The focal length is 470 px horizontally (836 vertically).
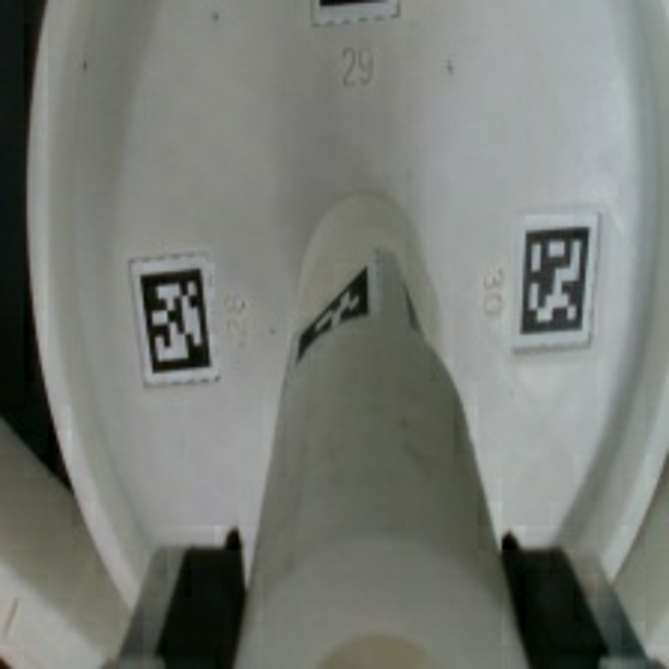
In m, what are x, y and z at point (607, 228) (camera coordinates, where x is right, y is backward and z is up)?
(0.085, -0.150, 0.018)

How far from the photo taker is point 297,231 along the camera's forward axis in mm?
150

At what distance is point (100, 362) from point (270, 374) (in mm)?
55

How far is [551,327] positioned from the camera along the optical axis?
0.156 metres

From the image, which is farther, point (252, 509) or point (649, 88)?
point (252, 509)

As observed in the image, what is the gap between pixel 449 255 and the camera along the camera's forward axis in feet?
0.498

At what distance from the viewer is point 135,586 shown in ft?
0.527

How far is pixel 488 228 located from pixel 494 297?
13mm

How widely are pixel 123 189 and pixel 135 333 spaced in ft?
0.087

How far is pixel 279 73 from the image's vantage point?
0.140 metres

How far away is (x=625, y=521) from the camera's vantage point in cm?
15.6

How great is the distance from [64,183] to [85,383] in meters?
0.036

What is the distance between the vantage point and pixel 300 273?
5.98 inches

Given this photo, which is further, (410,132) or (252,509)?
(252,509)

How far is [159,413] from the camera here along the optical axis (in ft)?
0.529

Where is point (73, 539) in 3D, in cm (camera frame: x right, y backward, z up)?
(-9.1, -16.1, -4.0)

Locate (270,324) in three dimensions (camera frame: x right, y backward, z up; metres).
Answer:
(-0.023, -0.156, 0.001)

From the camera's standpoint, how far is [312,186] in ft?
0.482

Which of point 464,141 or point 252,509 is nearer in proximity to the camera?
point 464,141

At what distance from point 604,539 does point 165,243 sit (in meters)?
0.155

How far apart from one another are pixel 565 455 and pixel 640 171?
0.188ft
